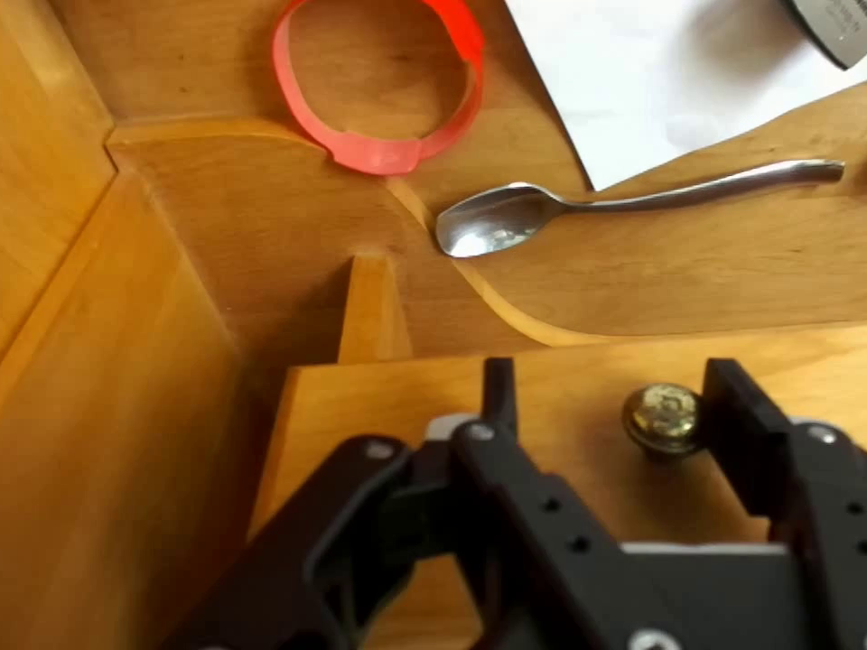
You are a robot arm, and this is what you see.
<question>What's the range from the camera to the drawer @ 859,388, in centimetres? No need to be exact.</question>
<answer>18</answer>
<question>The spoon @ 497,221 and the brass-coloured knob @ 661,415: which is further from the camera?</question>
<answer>spoon</answer>
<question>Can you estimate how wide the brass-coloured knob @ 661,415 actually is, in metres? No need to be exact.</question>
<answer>0.02</answer>
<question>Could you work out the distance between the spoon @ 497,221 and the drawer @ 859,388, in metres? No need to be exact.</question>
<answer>0.20</answer>
